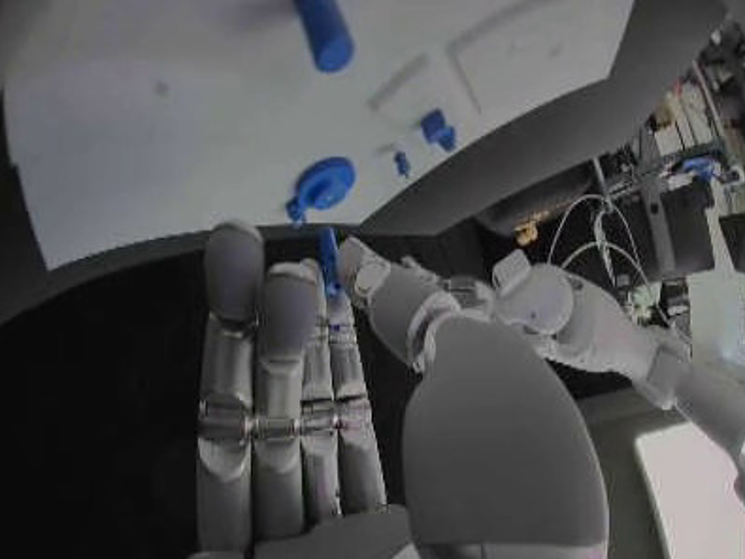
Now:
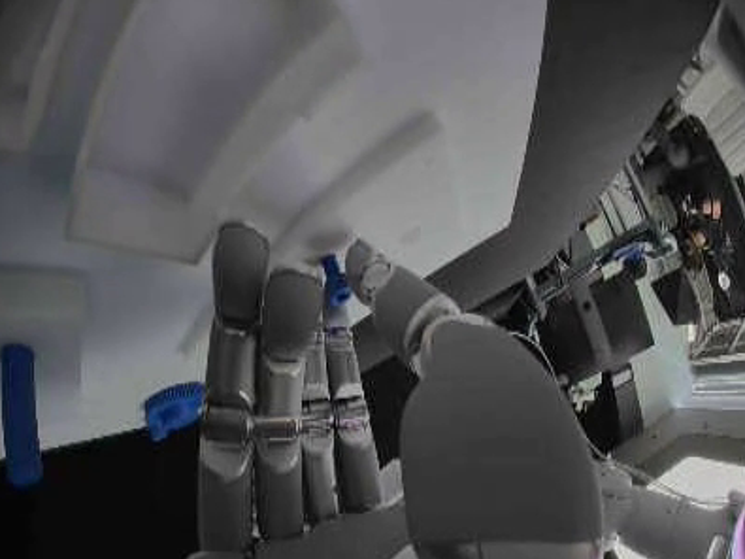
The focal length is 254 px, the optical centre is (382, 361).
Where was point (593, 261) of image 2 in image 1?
[662, 167]
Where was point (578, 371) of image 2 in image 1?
[640, 272]
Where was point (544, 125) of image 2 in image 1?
[639, 8]
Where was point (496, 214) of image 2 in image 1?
[600, 65]
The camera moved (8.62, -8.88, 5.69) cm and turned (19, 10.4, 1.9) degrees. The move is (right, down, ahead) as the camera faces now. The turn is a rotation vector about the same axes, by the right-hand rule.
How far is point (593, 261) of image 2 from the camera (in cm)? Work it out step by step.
Same point in image 1: (662, 167)
Lens distortion: too large to triangulate
Depth by eye ~ 81.7 cm
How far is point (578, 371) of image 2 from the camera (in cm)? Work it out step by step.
Same point in image 1: (640, 272)
Lens distortion: too large to triangulate
Depth by eye ~ 100.6 cm
